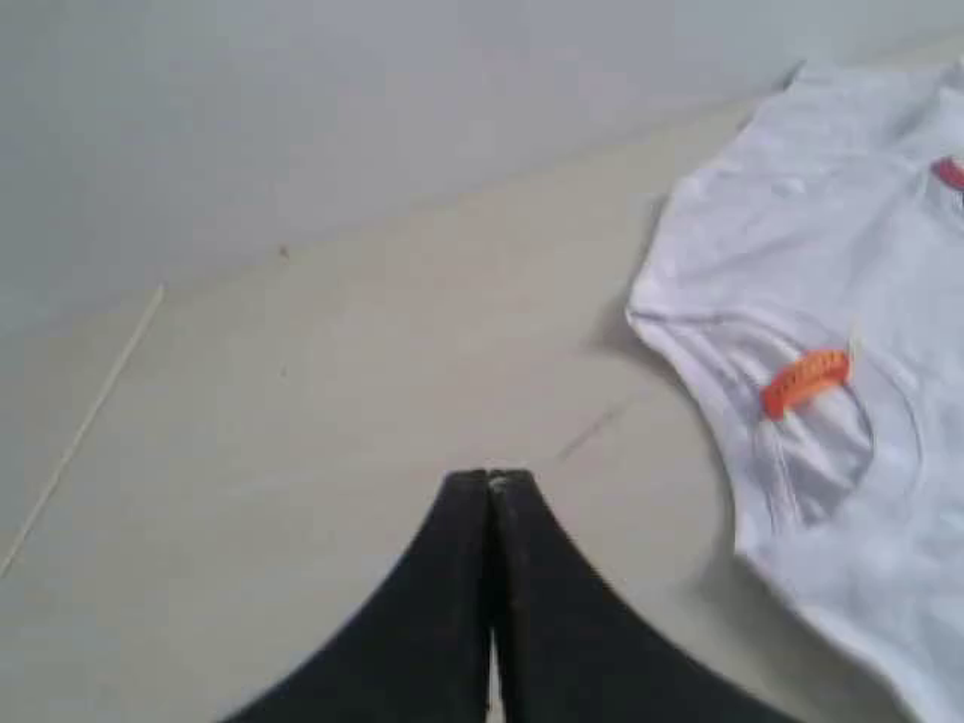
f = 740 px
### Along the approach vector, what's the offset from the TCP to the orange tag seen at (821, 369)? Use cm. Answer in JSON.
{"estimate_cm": 22.7}

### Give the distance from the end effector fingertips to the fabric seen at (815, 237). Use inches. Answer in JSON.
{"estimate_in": 16.3}

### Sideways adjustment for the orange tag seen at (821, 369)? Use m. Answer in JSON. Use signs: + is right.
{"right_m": 0.162}

